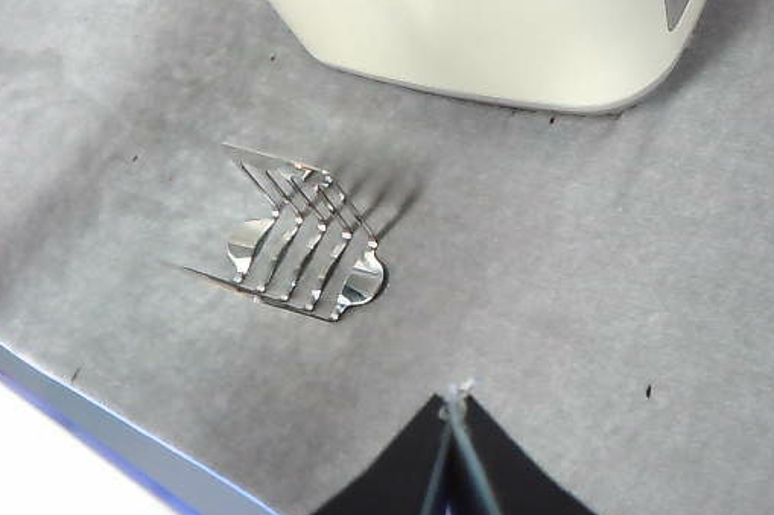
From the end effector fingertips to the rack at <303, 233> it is 30 cm.
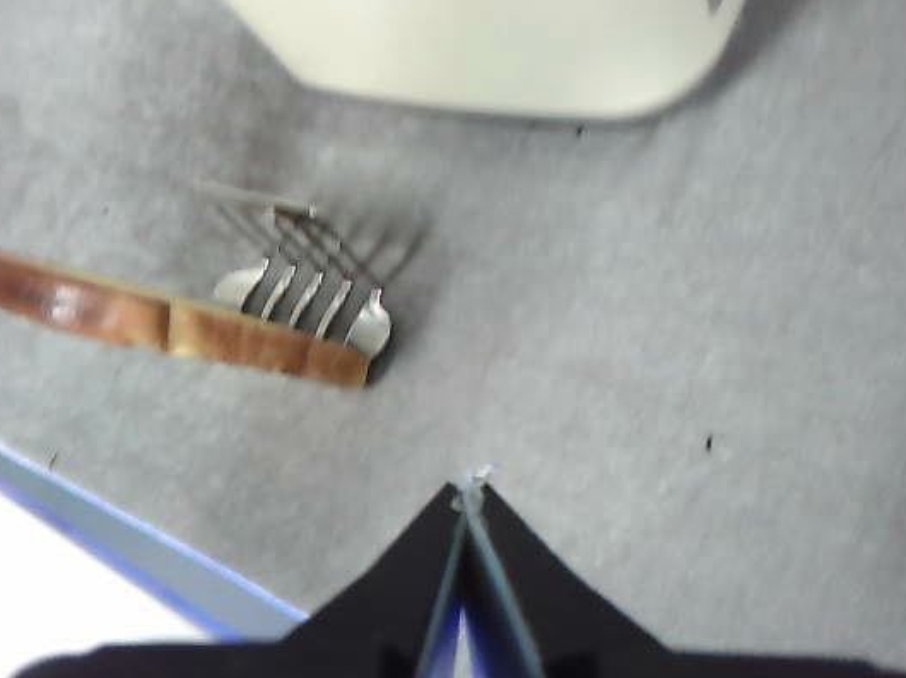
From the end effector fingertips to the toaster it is 23 cm.
